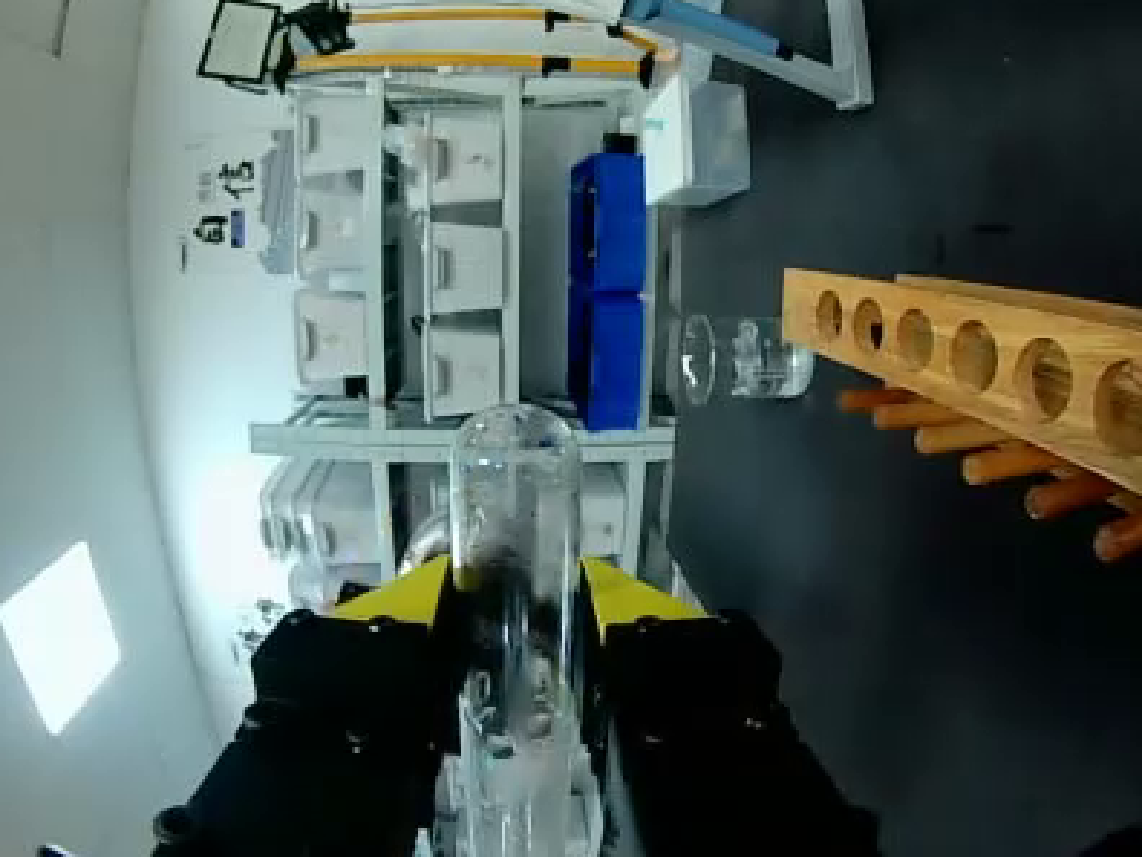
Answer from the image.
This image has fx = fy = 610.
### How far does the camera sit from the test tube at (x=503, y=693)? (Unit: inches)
The distance between the lens and the test tube at (x=503, y=693) is 4.4 in.

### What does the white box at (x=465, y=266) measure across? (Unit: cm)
The true width of the white box at (x=465, y=266) is 21.8 cm.

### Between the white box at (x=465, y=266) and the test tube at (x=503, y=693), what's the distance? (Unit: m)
The actual distance between the white box at (x=465, y=266) and the test tube at (x=503, y=693) is close to 1.670 m.

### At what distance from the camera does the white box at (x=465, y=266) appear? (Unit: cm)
The camera is separated from the white box at (x=465, y=266) by 175.0 cm.

